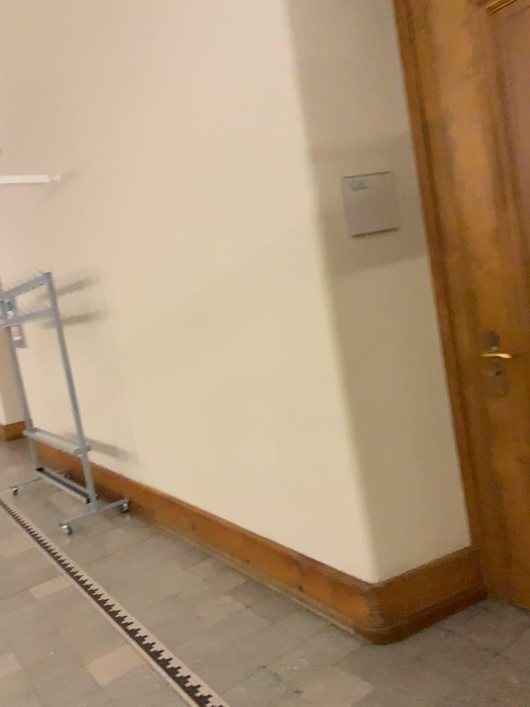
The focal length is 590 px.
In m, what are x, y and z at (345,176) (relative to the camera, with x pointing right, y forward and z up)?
(0.30, 2.15, 0.62)

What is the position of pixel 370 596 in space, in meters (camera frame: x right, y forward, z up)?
(0.40, 2.23, -0.95)

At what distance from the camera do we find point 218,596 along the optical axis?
2.76m

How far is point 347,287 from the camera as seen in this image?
217 centimetres

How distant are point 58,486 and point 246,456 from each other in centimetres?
277

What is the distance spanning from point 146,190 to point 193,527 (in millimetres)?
1934

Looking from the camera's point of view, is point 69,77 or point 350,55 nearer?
point 350,55

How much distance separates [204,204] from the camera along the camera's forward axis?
2.71 m

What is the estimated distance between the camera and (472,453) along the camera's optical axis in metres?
2.32

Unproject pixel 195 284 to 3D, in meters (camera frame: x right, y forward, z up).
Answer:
(-0.34, 2.91, 0.30)

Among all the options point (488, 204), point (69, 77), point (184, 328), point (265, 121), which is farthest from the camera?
point (69, 77)

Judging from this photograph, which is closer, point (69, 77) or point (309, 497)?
point (309, 497)

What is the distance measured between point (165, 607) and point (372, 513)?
1162 millimetres

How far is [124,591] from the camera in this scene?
2980 mm

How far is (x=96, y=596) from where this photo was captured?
2980mm

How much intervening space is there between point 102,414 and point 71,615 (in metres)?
1.86

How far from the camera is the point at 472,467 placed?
7.65 ft

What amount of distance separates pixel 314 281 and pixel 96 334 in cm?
255

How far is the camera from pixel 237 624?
250 centimetres

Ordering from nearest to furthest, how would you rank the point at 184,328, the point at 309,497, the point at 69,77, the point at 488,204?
the point at 488,204
the point at 309,497
the point at 184,328
the point at 69,77

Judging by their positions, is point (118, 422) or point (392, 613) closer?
point (392, 613)

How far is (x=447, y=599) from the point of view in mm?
2340

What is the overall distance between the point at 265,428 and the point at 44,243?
2.94 metres
